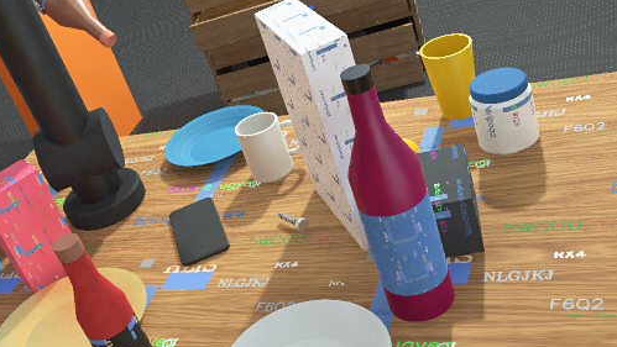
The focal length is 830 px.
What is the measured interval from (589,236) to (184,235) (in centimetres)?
55.3

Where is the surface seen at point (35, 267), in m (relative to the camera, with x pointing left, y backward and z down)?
(0.407, -1.199, 0.140)

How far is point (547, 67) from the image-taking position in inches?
107.33

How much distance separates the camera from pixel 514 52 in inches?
113.05

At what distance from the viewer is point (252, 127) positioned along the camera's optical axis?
131.8 cm

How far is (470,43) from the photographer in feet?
4.054

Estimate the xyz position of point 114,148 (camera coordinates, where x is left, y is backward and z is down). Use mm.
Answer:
(312, -1309, -40)

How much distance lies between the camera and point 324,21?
0.999 m

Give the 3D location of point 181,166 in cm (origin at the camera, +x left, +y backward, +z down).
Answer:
(22.2, -142.9, -1.3)

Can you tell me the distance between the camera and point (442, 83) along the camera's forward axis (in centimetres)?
125.5

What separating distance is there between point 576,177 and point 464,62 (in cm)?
24.6

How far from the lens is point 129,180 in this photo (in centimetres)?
136.3

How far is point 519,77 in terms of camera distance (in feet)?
3.752

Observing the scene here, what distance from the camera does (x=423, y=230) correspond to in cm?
89.3
